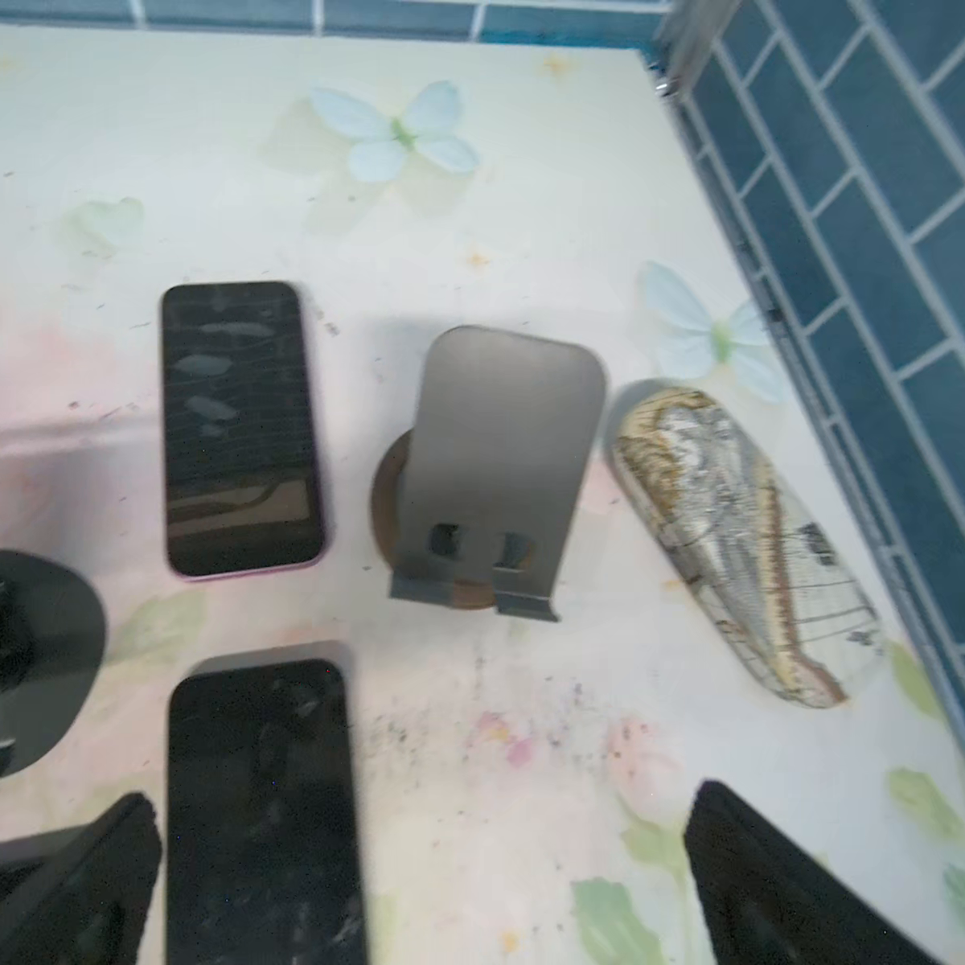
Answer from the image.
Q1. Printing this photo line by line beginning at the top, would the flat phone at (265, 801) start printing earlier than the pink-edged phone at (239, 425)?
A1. No.

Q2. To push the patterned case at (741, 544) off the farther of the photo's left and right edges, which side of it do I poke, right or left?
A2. Right.

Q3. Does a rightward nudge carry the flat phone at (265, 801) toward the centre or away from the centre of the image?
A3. Toward the centre.

